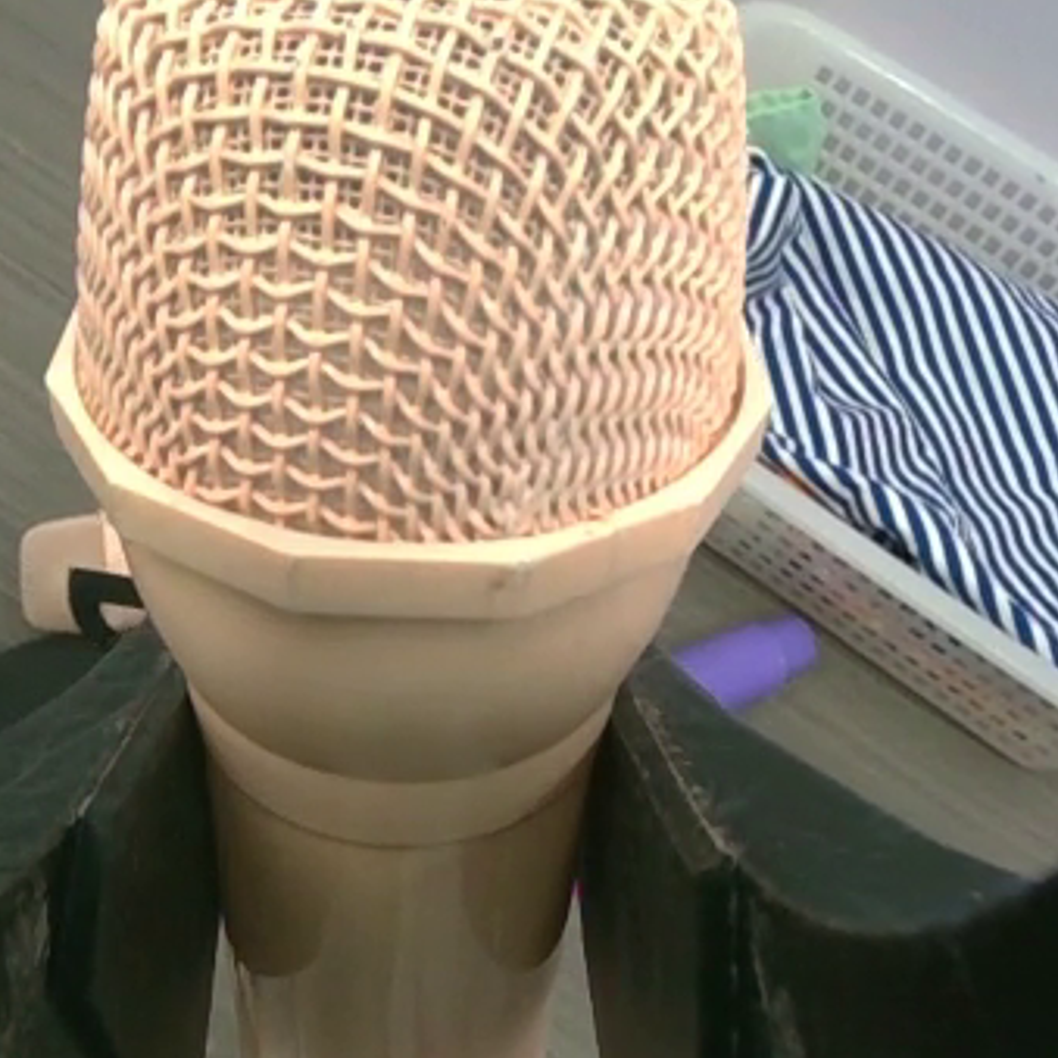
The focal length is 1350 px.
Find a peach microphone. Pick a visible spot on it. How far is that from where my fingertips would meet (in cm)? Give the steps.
Where the fingertips would meet: at (402, 627), depth ≈ 14.9 cm
Peach microphone: at (413, 385), depth ≈ 8.0 cm
Forward = object depth − fingertip depth = 8.0 − 14.9 = -6.9 cm
Right of the fingertips ≈ 0.2 cm
Down from the fingertips ≈ -2.3 cm
Total distance = √(forward² + right² + down²) = √((-6.9)² + 0.2² + (-2.3)²) = 7.3 cm
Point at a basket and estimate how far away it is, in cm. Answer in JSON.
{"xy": [928, 163], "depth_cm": 65.5}
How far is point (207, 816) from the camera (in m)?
0.113
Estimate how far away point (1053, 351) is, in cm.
62.5
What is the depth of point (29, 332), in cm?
59.4
